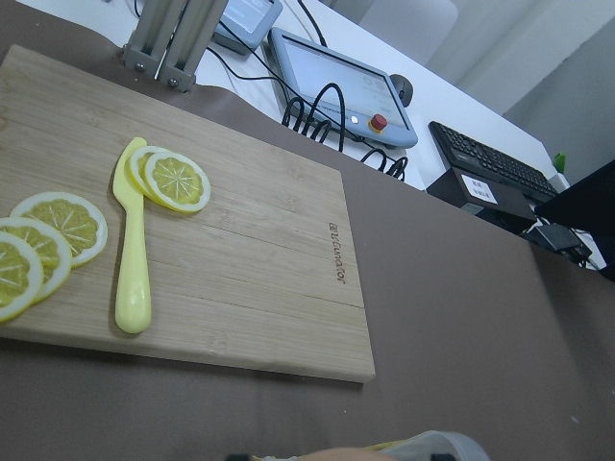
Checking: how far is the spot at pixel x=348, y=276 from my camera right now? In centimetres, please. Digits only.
42
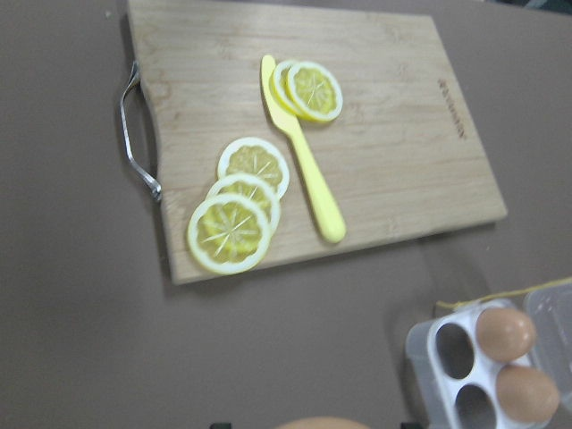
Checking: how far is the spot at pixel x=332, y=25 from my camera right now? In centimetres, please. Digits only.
44
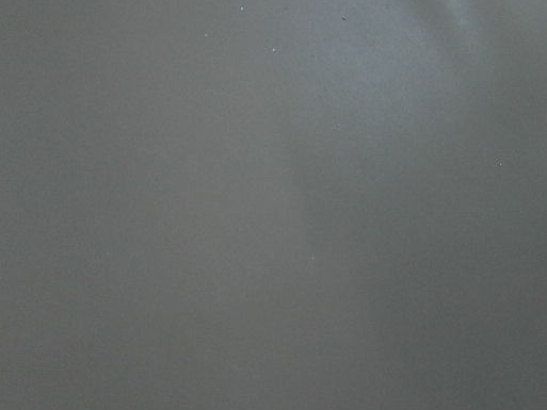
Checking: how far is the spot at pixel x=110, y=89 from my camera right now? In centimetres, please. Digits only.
32
